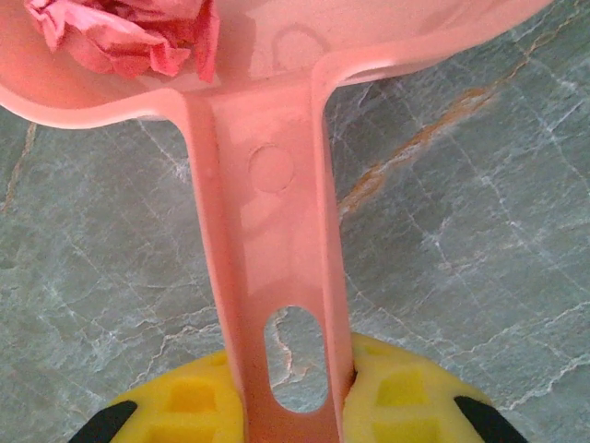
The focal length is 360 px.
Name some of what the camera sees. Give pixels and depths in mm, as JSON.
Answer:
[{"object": "pink scrap", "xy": [120, 37], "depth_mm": 81}]

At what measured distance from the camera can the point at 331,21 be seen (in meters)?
0.092

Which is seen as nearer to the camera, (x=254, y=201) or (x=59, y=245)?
(x=254, y=201)

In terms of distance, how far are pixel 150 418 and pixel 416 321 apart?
0.082m

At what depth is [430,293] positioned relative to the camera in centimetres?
11.0

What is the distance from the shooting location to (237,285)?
79 mm

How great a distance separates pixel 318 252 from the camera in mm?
78

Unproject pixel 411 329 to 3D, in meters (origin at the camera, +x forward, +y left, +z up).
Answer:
(0.114, -0.038, -0.034)

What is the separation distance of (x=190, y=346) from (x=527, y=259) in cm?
11.3

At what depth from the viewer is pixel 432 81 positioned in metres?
0.094

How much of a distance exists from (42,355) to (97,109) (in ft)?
0.402

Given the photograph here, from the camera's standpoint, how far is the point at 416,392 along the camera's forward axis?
67 millimetres

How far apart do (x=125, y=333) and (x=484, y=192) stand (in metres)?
0.130

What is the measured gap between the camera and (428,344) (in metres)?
0.114

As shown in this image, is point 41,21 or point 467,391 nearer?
point 467,391

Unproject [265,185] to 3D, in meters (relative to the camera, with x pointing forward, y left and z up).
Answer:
(0.077, 0.005, 0.008)

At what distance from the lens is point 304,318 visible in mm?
119

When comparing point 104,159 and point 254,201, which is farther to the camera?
point 104,159
